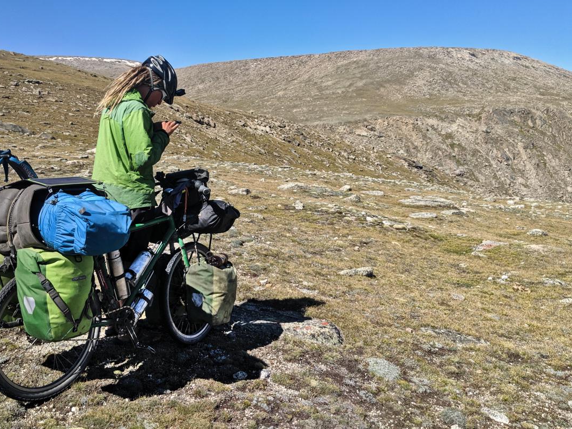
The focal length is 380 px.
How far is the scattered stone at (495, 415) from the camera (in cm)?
475.8
